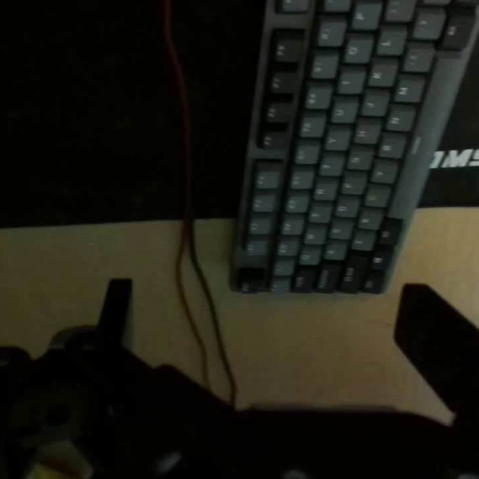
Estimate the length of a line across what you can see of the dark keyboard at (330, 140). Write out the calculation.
Real size ≈ 12.4 cm
Edges: (250, 130), (433, 155)
Apparent size = √((433 − 250)² + (155 − 130)²) = 185 px
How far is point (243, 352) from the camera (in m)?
0.487
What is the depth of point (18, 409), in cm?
9.7
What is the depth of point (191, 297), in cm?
45.2
